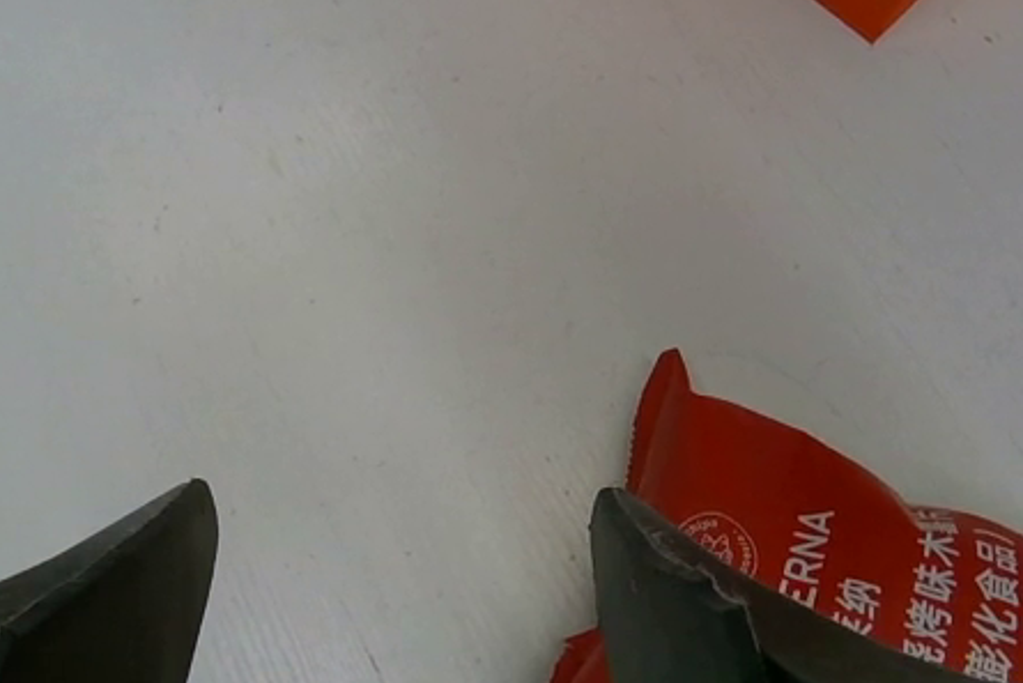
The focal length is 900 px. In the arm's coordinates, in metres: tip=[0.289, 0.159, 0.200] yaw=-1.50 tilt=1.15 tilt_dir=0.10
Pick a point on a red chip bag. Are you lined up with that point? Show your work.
Red chip bag: pixel (948, 589)
Going straight down, the gripper lands at: (452, 587)
Offset right in the image ≈ 0.137 m
Offset up in the image ≈ -0.006 m
Image right, in the arm's axes = (cos(yaw), sin(yaw)) = (cos(-1.50), sin(-1.50)) = (0.071, -0.997)
Image up, in the arm's axes = (-sin(yaw), cos(yaw)) = (0.997, 0.071)
Move = offset right × image right + offset up × image up = 0.137 × (0.071, -0.997) + (-0.006) × (0.997, 0.071) = (0.004, -0.137) m
Target = tip + move = (0.289, 0.159) + (0.004, -0.137) = (0.293, 0.022) m
Length of the move = √(0.004² + (-0.137)²) = 0.137 m
Lined up (within 0.02 m)? 0.137 ≥ 0.02, so no
